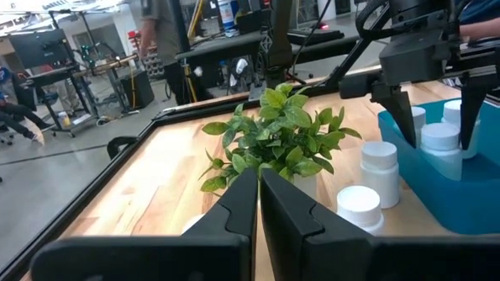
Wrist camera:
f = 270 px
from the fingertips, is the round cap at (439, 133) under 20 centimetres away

no

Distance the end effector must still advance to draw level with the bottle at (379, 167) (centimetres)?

That'd be 17.2 centimetres.

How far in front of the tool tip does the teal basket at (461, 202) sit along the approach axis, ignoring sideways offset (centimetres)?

The teal basket at (461, 202) is 11.9 centimetres ahead.

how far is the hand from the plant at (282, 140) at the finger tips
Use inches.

Looks like 6.7 inches.

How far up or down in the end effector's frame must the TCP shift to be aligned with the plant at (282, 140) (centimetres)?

The gripper should go 4.6 centimetres down.

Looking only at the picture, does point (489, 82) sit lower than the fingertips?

No.

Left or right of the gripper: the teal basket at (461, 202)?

Right, judging by the image.

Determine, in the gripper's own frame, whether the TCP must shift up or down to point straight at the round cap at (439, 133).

You'd move down.

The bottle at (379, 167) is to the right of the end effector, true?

yes

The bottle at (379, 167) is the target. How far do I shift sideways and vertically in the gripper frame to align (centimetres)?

Move 15.1 centimetres right and 8.3 centimetres down.

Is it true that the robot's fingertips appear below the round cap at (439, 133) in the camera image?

Yes.

